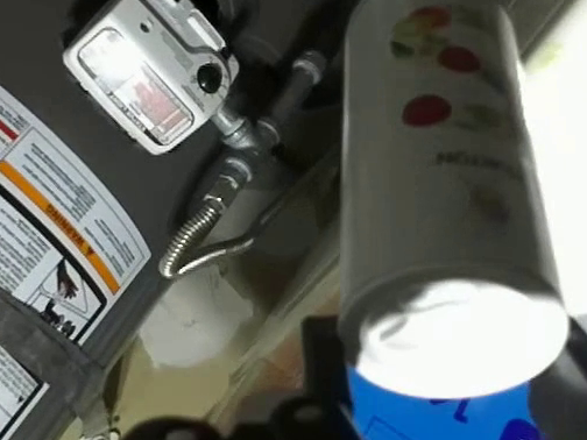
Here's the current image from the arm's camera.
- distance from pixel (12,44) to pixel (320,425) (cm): 69.6
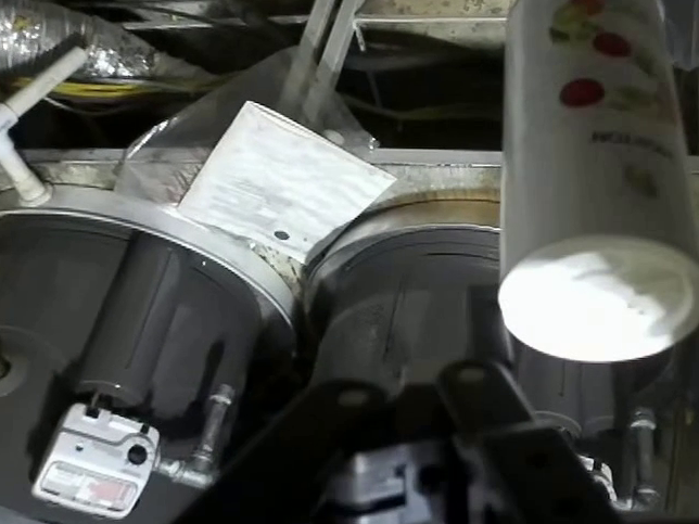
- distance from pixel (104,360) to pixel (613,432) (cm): 68.1
